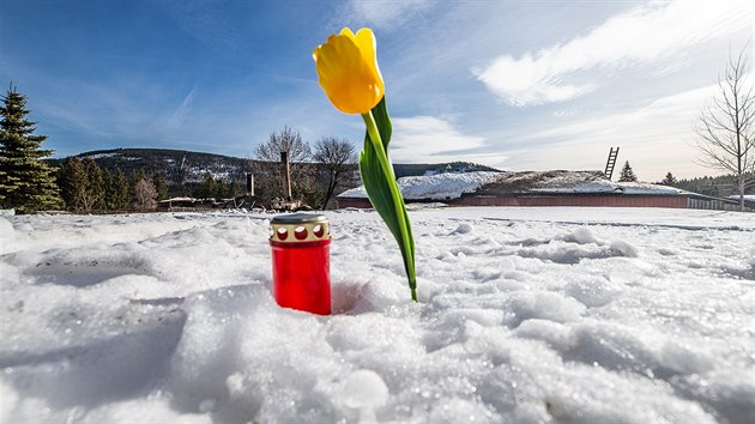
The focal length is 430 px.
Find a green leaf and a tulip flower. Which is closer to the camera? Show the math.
Green leaf: pixel (388, 193), depth ≈ 53.1 cm
Tulip flower: pixel (367, 102), depth ≈ 46.6 cm
Depths: 46.6 < 53.1
Closer: tulip flower
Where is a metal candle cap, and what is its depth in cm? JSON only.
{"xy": [300, 228], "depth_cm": 45.2}
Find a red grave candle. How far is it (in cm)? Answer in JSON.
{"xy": [301, 261], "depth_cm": 45.6}
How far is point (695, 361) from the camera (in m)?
0.358
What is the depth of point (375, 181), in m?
0.548
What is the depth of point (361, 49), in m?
0.448
